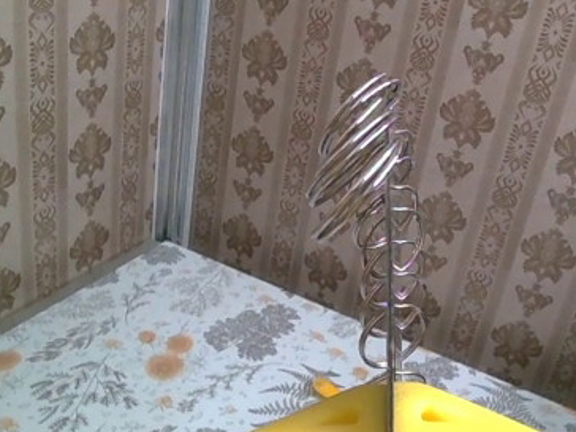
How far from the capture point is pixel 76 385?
2.210 ft

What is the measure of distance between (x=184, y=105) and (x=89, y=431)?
0.452m

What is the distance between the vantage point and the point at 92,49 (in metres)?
0.747

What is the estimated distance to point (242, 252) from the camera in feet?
3.148

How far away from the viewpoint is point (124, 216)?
0.913m

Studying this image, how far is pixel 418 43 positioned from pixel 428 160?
145 mm

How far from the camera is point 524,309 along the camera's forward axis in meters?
0.759

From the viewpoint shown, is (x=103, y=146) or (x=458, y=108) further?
(x=103, y=146)

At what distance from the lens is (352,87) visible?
0.775 meters

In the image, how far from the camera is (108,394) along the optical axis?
66.7 cm

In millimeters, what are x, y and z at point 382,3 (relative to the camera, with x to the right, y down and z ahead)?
(112, -254, 719)

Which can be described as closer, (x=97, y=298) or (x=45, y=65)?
(x=45, y=65)

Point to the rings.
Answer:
[363, 171]

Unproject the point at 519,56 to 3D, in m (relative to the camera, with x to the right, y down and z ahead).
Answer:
(0.261, -0.180, 0.660)

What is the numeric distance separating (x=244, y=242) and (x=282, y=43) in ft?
1.015

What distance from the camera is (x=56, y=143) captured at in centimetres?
75.2

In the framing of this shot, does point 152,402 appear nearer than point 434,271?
Yes

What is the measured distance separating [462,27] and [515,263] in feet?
0.972
